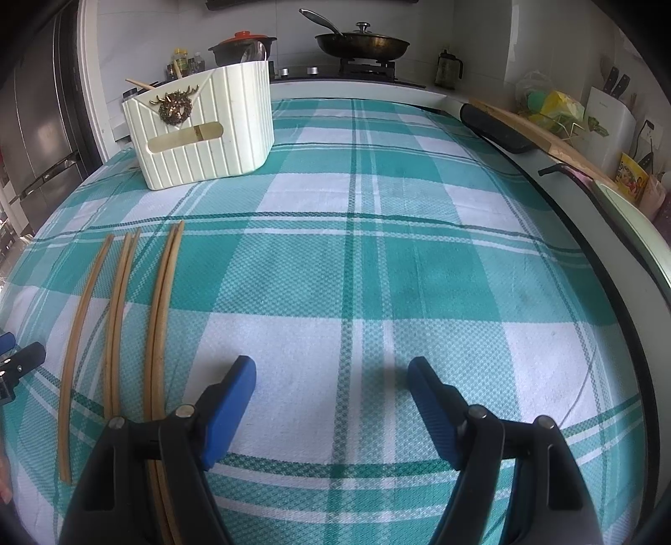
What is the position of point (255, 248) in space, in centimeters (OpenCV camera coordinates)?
(-5.3, -2.9, 17.5)

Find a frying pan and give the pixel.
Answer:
[362, 42]

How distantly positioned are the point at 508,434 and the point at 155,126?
34.9 cm

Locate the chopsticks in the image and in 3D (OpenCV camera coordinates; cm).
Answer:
(161,301), at (-11.1, 0.8, 14.2)

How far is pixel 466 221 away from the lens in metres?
0.201

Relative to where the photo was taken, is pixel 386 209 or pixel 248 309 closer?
pixel 248 309

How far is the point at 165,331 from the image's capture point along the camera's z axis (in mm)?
131

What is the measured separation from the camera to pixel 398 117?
1.418 ft

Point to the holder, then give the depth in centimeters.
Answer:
(201, 134), 20.4 centimeters

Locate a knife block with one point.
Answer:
[608, 125]

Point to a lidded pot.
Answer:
(241, 44)

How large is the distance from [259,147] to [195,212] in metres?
0.103

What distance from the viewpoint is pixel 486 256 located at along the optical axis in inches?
6.82

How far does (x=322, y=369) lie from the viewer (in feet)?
0.399

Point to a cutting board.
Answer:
(540, 134)

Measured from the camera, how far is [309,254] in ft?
0.564

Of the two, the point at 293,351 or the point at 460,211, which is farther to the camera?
the point at 460,211

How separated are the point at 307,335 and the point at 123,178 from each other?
0.425 meters

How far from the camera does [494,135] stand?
0.330 metres

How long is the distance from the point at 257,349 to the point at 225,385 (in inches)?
1.64

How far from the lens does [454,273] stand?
16.2cm

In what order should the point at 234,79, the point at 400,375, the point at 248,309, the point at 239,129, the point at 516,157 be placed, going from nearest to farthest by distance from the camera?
the point at 400,375, the point at 248,309, the point at 234,79, the point at 239,129, the point at 516,157

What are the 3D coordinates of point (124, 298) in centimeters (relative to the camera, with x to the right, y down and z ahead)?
(-15.0, 0.6, 14.4)
